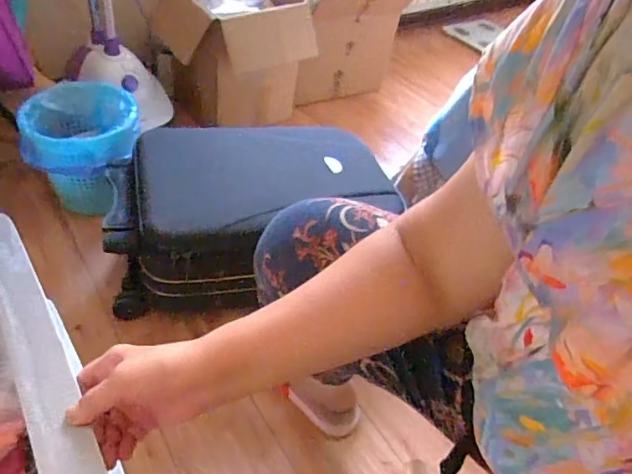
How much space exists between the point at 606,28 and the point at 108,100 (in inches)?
42.66

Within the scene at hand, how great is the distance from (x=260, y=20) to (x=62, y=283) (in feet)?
2.74

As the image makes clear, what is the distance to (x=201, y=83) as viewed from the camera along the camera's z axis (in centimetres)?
137.2

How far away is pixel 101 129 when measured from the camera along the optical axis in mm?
1103

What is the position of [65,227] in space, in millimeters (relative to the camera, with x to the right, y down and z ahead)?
(-599, -23, 1077)

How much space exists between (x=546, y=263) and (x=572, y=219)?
0.105 feet

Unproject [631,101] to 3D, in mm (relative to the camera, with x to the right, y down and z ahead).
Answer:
(135, -60, 230)

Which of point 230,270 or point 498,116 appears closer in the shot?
point 498,116

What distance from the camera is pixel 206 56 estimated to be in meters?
1.30

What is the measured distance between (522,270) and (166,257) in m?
0.64

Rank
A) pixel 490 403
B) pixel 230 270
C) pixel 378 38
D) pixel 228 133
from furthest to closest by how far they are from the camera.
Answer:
pixel 378 38 → pixel 228 133 → pixel 230 270 → pixel 490 403

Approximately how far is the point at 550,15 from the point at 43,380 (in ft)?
1.45

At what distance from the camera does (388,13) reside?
1.55 m

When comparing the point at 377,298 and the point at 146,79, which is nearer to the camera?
the point at 377,298

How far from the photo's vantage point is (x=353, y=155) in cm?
106.1

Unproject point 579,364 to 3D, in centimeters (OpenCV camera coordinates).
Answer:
(13.2, 6.5, 27.0)

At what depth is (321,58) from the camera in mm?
1435

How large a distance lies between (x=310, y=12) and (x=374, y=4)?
9.70 inches

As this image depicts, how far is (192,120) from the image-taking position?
145.7 centimetres

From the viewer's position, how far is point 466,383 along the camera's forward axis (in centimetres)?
49.1

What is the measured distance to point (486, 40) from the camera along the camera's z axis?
2.18m

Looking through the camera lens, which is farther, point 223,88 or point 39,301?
point 223,88

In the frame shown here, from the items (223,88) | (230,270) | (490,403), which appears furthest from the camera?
(223,88)
